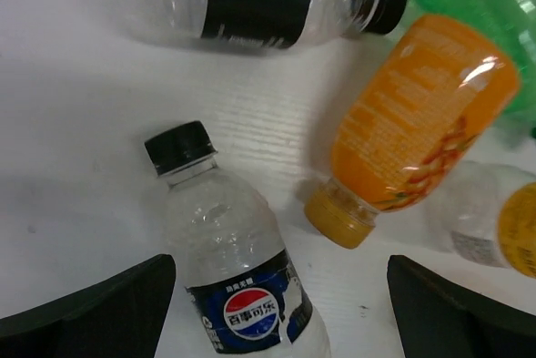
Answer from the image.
For the yellow cap near 328,211 versus the orange bottle near 446,82 in the camera frame, the vertical direction is down.
Horizontal side of the yellow cap near 328,211 where the fingertips appear: left
If the orange bottle near 446,82 were picked up and set down at the labelled bottle near 264,325, it would have traveled across the image to the left.
Sliding the yellow cap near 328,211 over to the labelled bottle near 264,325 would move it in the image in this vertical direction: down.
